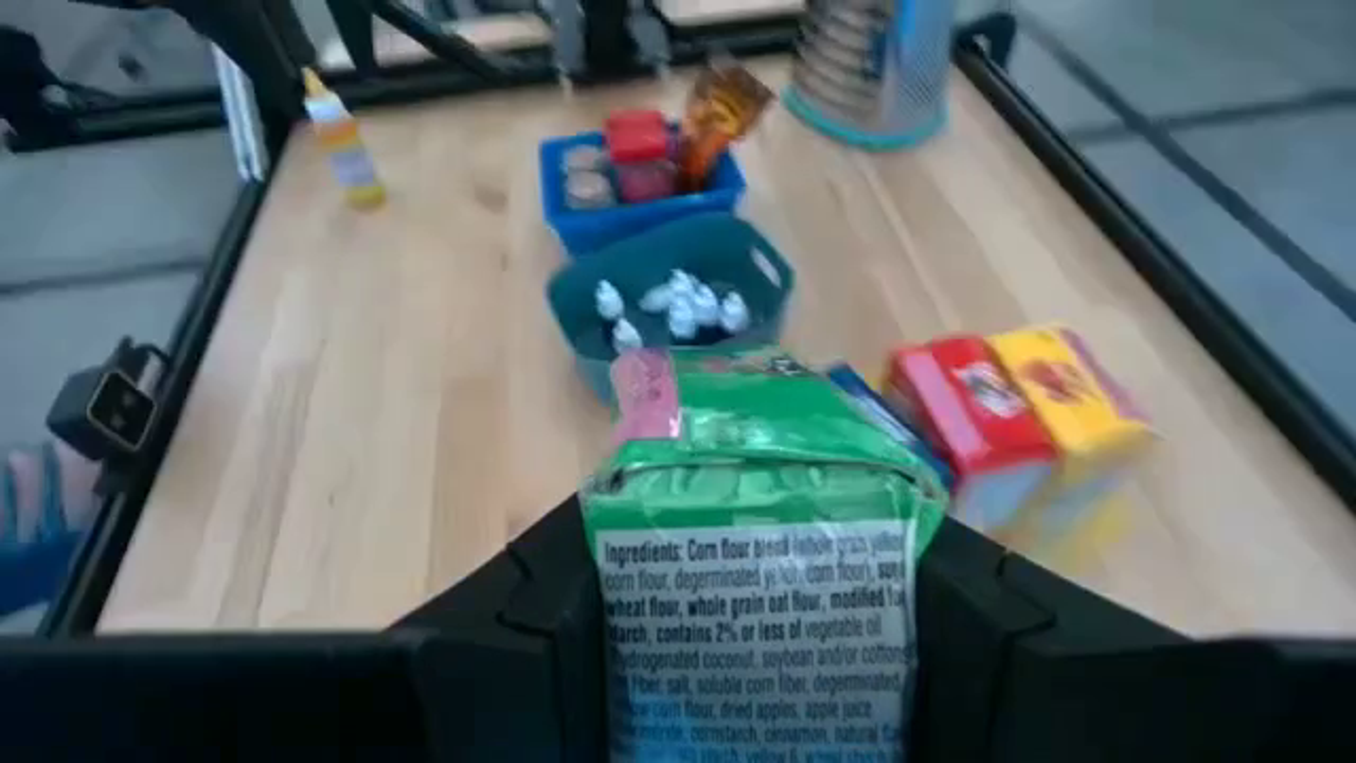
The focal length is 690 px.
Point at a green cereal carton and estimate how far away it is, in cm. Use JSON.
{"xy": [765, 509], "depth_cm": 7.3}
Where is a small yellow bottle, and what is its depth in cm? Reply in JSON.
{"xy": [335, 126], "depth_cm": 57.5}
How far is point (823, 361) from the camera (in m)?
0.483
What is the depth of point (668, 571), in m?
0.074
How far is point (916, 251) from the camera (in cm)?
55.1
